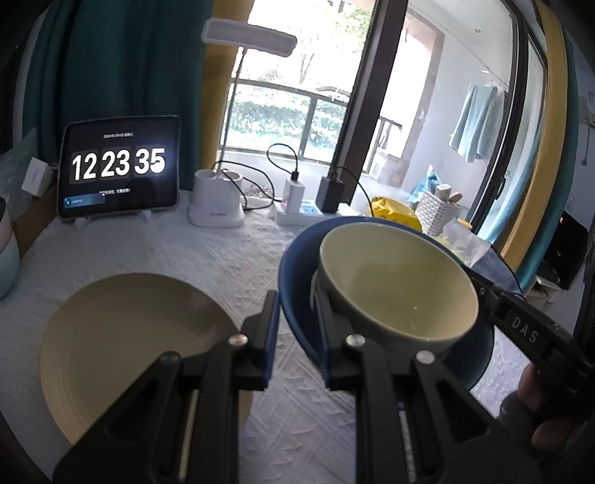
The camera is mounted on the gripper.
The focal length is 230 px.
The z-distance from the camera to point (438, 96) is 1662 millimetres.
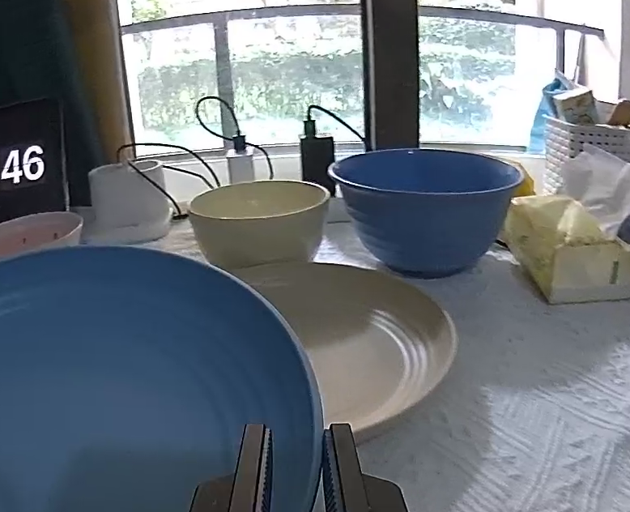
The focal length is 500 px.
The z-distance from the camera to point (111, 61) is 550 millimetres.
